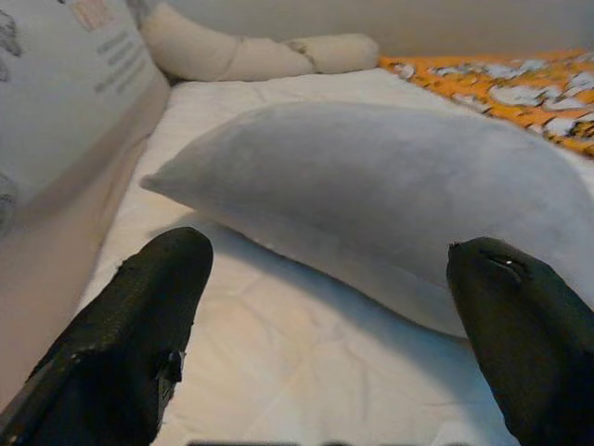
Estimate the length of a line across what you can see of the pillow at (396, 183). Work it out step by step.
True size ≈ 16.0 cm
Endpoints: (347, 283), (432, 111)
Size in the image = √((432 − 347)² + (283 − 111)²) = 192 px
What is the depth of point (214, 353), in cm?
30.7
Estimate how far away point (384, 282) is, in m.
0.281
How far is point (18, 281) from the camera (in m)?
0.294
